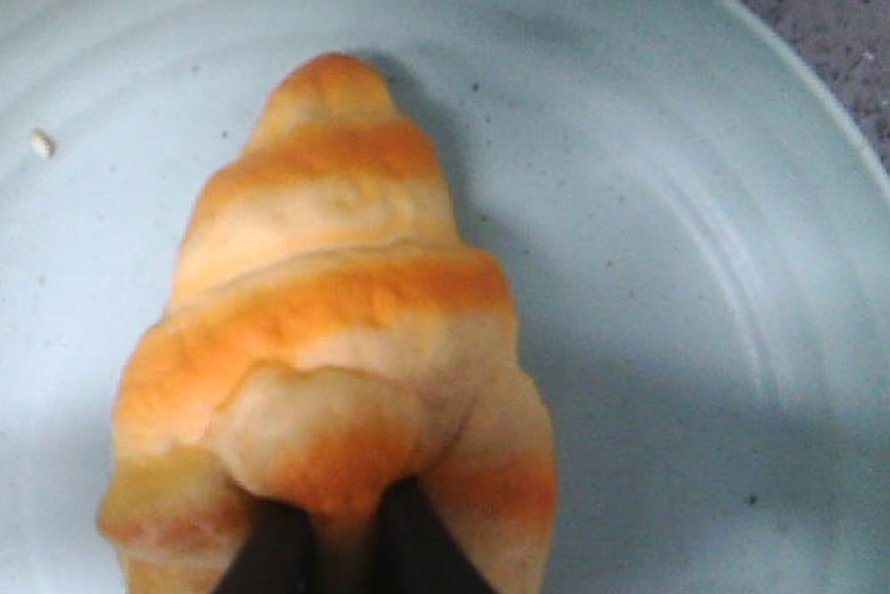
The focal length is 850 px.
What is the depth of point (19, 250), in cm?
15.4
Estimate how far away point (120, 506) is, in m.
0.115
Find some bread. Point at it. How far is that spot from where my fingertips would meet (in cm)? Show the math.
Where the fingertips would meet: pixel (353, 549), depth: about 11.7 cm
Bread: pixel (328, 358), depth: about 11.3 cm
Forward = object depth - fingertip depth = 11.3 - 11.7 = -0.4 cm
Right of the fingertips: about -0.3 cm
Down from the fingertips: about -2.7 cm
Total distance = sqrt(forward^2 + right^2 + down^2) = sqrt((-0.4)^2 + (-0.3)^2 + (-2.7)^2) = 2.7 cm
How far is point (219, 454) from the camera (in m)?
0.110
